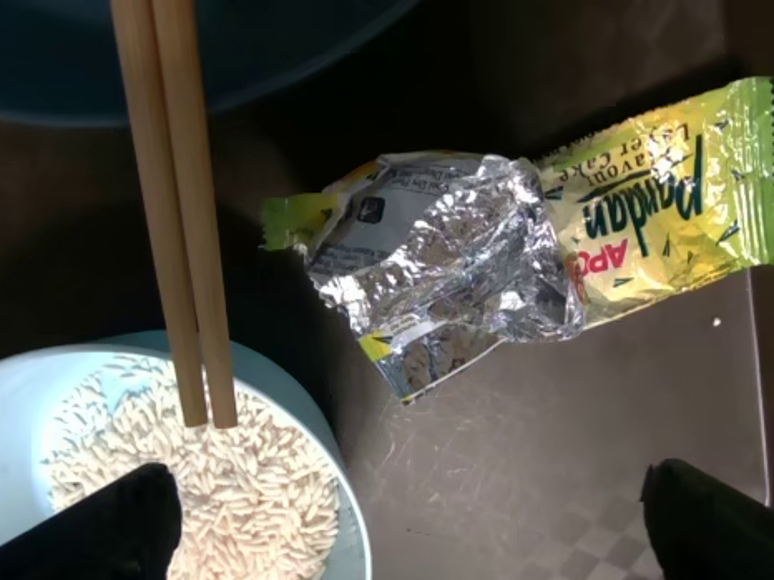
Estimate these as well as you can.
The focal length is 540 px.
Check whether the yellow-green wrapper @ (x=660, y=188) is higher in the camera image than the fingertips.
Yep.
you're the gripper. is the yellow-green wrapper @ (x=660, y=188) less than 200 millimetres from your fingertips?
Yep.
